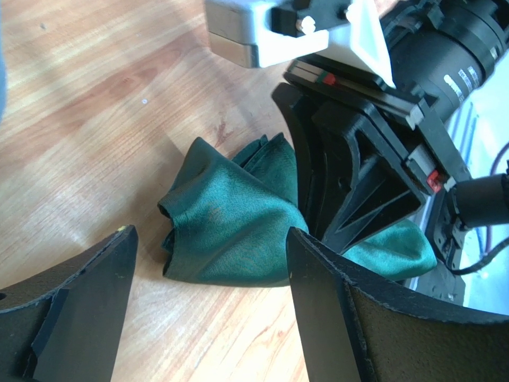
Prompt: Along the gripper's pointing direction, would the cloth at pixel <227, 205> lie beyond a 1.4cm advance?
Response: yes

